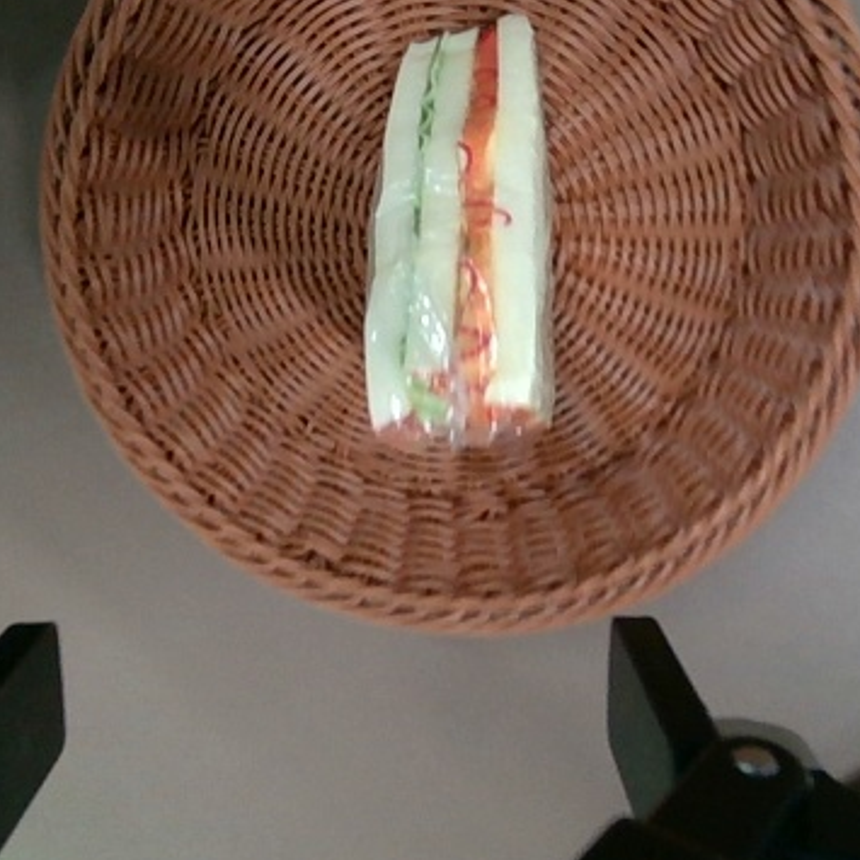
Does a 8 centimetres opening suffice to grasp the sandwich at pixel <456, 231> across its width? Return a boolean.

true

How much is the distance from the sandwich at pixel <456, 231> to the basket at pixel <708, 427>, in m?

0.140

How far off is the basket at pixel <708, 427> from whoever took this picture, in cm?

35.6

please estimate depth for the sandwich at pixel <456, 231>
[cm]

27.8

